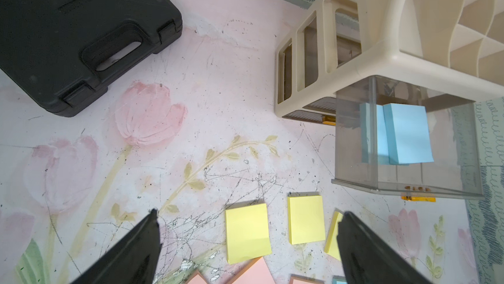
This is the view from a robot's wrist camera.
Moving the center of a region of interest from the yellow sticky note located at column 248, row 244 over to the yellow paper scrap located at column 329, row 243, is the horizontal move to the left or right?
Answer:
Right
Measuring how far the yellow sticky note located at column 248, row 244 is from the yellow paper scrap located at column 329, row 243, with the tape's end hooked on the yellow paper scrap located at column 329, row 243, which way does the tape run across the photo: right or left?
Answer:
Left
Because of the black case located at column 71, row 1, which side of the frame is the safe lane, left or right?
Answer:
Right
